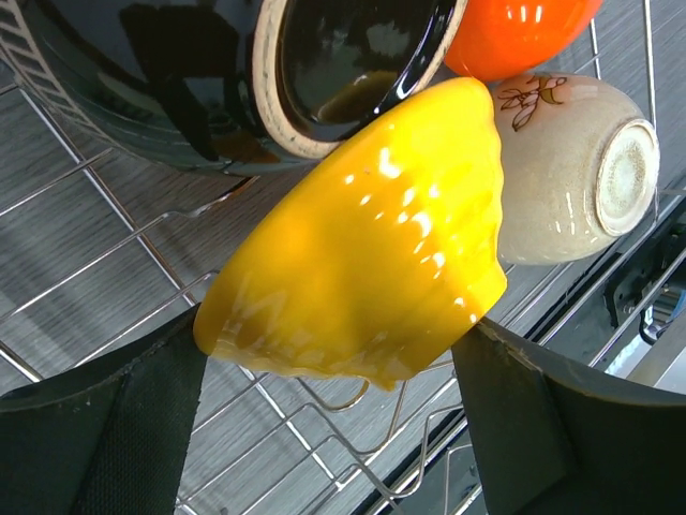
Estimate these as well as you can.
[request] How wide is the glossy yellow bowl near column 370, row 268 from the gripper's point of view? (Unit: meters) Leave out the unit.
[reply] 0.084
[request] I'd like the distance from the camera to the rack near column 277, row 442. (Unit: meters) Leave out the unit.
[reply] 0.251
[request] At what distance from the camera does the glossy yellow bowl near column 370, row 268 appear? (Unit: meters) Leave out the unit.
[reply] 0.094
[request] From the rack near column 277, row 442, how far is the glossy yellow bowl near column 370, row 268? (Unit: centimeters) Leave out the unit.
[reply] 19.6
